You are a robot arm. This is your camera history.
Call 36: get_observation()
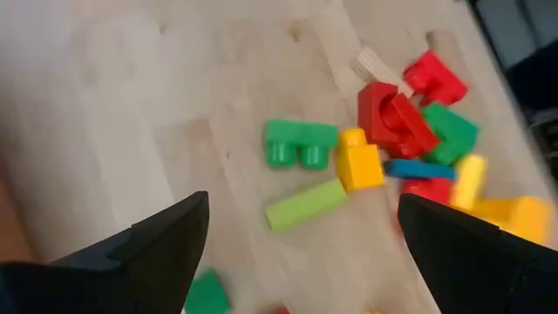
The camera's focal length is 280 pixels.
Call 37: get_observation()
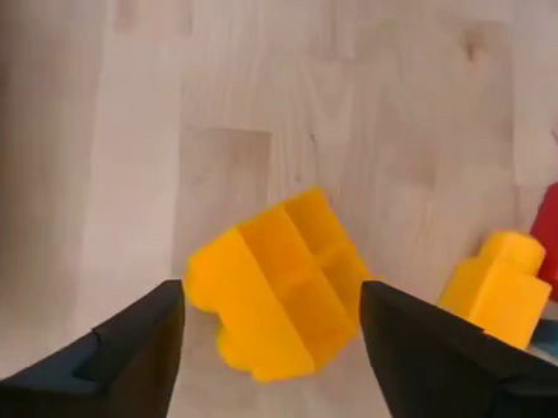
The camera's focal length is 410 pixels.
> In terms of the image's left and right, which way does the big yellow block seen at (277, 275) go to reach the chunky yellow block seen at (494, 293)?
right
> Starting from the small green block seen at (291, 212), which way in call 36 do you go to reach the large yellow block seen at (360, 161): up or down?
up
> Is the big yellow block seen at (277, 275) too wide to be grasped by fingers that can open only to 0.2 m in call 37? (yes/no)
No.
